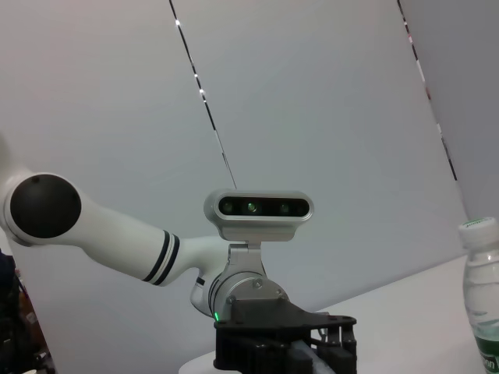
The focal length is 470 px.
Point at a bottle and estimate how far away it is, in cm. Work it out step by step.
Position in the image: (483, 295)
Endpoints: (478, 220), (478, 351)
Apparent span = 351 - 220 = 131 px
Physical span ~ 11.8 cm
Depth = focal length * physical span / apparent span = 470 * 11.8 / 131 = 42.3 cm
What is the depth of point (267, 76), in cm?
84.5
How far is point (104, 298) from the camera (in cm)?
80.7
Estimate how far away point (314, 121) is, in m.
0.86
